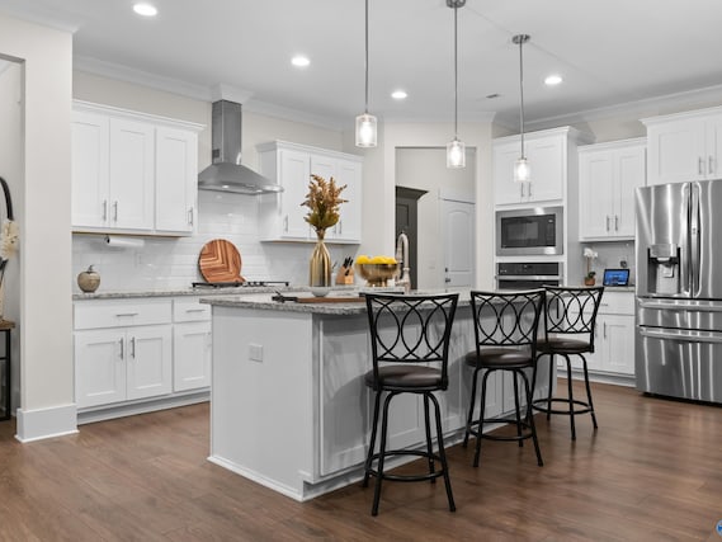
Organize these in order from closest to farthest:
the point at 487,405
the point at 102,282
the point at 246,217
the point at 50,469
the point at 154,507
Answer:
the point at 154,507
the point at 50,469
the point at 487,405
the point at 102,282
the point at 246,217

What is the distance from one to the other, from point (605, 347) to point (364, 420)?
3.58 m

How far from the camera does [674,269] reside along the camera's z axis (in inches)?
193

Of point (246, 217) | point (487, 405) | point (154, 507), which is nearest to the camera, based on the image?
point (154, 507)

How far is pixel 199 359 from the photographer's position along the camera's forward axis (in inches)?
189

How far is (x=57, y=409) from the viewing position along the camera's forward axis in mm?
3966

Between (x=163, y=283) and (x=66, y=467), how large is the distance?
220cm

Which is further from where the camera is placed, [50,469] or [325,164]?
[325,164]

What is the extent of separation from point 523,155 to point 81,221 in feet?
13.2

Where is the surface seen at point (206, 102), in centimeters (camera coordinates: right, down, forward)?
(-147, -161, 561)

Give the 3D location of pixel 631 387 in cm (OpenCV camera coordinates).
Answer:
(257, 111, 549)

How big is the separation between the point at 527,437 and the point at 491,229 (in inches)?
139

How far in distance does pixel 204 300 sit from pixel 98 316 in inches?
53.5

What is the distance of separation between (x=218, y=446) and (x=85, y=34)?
3.12m

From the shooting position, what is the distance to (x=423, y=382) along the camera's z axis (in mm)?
2613

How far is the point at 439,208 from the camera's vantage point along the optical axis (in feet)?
26.3

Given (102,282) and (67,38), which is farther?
(102,282)

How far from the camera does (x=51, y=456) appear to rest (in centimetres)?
350

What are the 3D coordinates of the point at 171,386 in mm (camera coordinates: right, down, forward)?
(-1486, 908, 4637)

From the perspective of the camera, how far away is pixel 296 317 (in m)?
2.83

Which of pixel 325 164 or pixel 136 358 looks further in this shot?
pixel 325 164

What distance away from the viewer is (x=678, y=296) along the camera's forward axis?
484cm

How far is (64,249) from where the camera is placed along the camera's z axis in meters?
4.03
